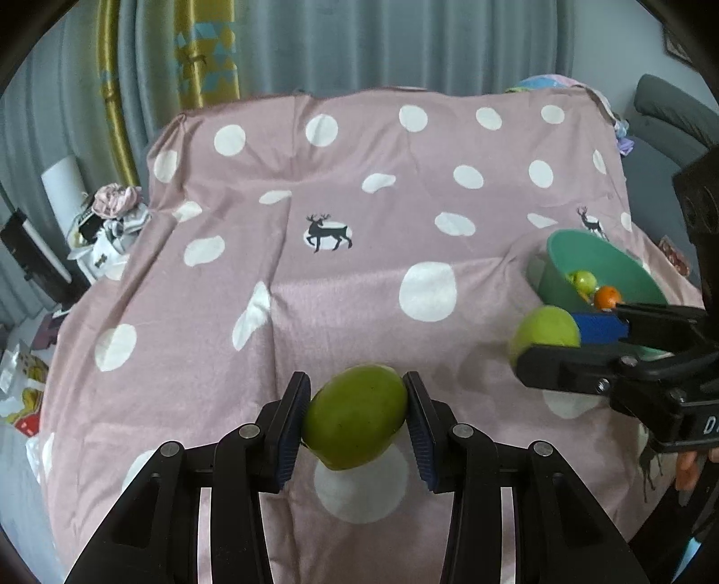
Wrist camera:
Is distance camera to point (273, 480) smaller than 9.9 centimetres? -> yes
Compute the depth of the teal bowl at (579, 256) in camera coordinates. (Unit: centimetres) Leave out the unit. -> 29
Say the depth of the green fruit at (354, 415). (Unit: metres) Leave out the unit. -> 0.09
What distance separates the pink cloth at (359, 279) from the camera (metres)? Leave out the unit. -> 0.28
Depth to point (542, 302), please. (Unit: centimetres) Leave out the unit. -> 24
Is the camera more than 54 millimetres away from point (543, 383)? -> yes
